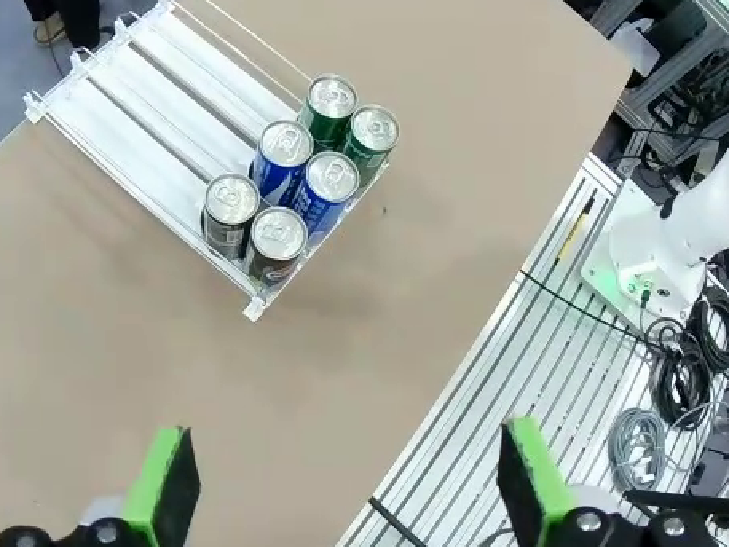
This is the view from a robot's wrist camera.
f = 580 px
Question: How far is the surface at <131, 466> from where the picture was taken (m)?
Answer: 0.541 m

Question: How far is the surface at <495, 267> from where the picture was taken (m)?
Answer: 0.722 m

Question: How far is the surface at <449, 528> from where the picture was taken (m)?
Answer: 0.748 m

